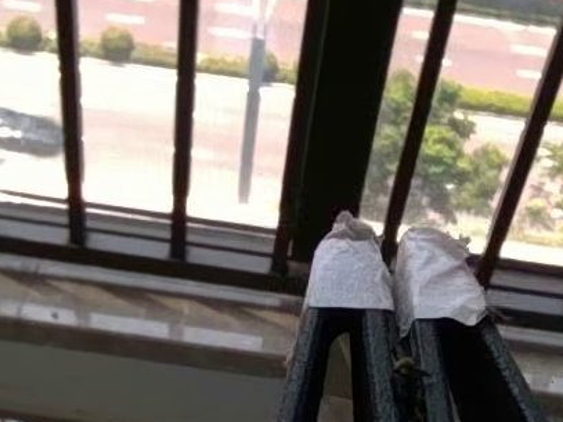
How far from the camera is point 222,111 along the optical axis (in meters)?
1.114

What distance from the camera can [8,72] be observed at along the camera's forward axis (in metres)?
1.110

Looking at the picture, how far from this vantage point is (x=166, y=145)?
115.0 cm

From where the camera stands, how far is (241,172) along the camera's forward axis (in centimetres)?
116.7

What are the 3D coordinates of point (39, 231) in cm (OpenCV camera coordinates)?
(-32.2, 3.0, 120.6)

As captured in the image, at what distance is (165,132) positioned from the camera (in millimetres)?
1139

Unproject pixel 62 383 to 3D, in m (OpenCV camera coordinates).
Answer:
(-0.304, 0.241, 1.240)

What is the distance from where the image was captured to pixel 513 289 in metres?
1.222

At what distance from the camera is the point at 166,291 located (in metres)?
1.191

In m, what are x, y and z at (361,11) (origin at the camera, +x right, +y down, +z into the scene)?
(0.086, -0.210, 0.972)

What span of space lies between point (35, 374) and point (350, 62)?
2.013 ft

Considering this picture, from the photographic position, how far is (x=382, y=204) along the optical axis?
1.173m

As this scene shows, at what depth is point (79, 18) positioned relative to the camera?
1056 mm

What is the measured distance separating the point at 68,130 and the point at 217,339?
0.322 metres
